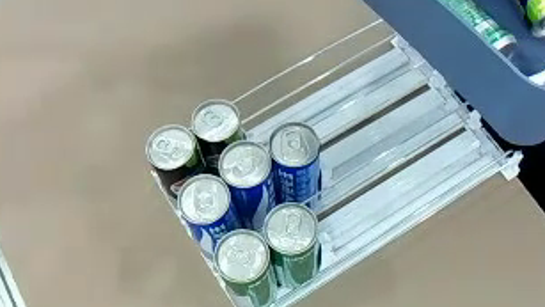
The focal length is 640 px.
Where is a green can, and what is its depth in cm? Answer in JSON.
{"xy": [292, 226], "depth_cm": 59.8}
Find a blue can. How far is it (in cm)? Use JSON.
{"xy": [205, 199], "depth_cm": 60.6}
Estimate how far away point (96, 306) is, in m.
0.72
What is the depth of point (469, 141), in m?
0.78
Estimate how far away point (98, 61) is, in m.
0.84
